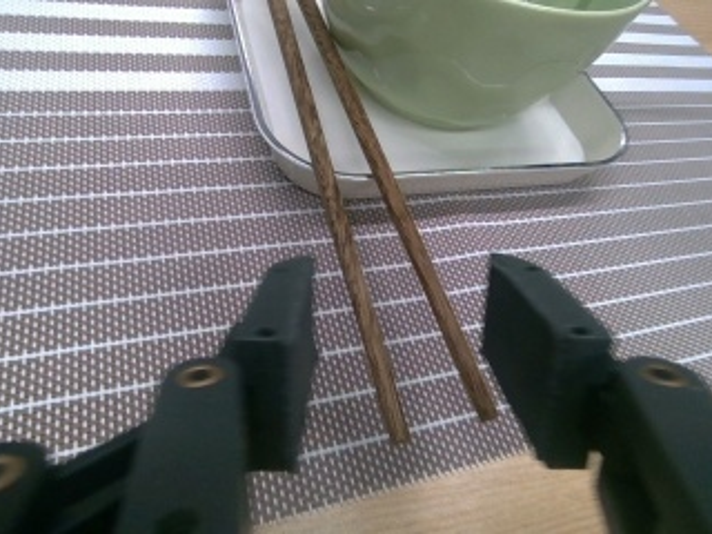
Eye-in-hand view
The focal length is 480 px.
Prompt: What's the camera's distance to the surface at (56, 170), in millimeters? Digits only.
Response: 151

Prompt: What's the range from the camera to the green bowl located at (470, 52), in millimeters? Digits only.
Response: 150

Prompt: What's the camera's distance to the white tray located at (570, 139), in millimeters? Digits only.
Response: 214

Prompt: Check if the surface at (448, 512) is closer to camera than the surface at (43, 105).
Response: Yep

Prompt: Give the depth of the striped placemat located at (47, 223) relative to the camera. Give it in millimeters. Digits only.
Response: 140

